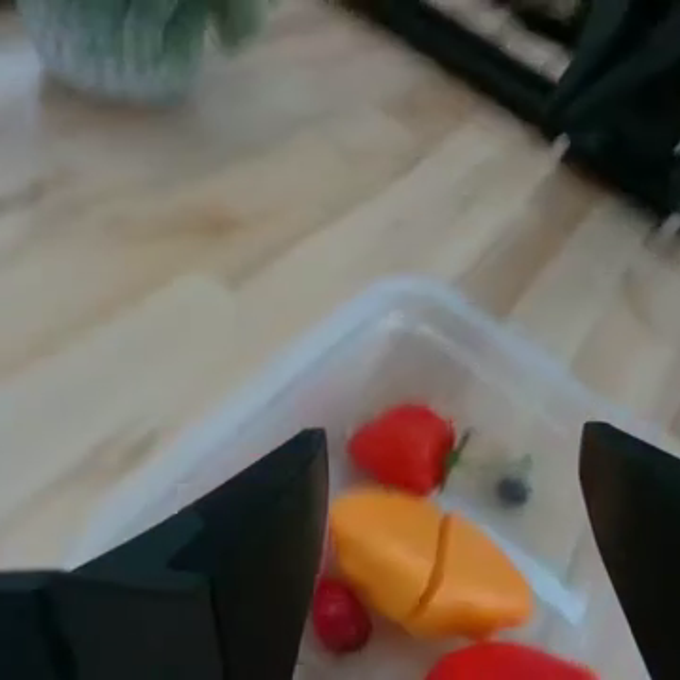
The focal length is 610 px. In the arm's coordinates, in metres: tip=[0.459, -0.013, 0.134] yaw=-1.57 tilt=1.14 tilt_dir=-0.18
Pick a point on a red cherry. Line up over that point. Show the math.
Red cherry: pixel (340, 616)
Going straight down, the gripper lands at: (274, 662)
Gap right in the image ≈ 0.016 m
Gap up in the image ≈ 0.010 m
Image right, in the arm's axes = (cos(yaw), sin(yaw)) = (cos(-1.57), sin(-1.57)) = (0.001, -1.000)
Image up, in the arm's axes = (-sin(yaw), cos(yaw)) = (1.000, 0.001)
Move = gap right × image right + gap up × image up = 0.016 × (0.001, -1.000) + 0.010 × (1.000, 0.001) = (0.010, -0.016) m
New position = tip + move = (0.459, -0.013) + (0.010, -0.016) = (0.469, -0.029) m
Distance to move = √(0.010² + (-0.016)²) = 0.019 m
Lined up to begin with (within 0.02 m)? 0.019 < 0.02, so yes
